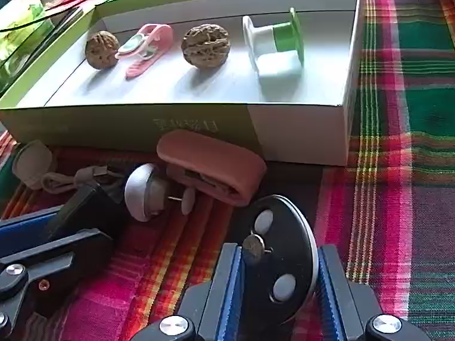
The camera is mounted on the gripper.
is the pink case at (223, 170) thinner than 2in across Yes.
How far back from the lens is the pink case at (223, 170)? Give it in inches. 5.7in.
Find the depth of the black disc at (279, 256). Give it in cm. 11.7cm.
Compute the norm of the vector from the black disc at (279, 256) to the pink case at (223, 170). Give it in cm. 4.5cm.
